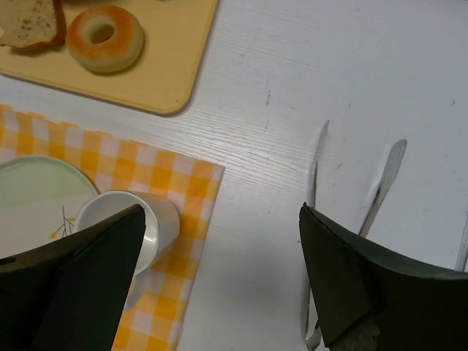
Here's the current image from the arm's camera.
which closer to hand, the yellow tray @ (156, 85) or the bread @ (104, 36):
The yellow tray.
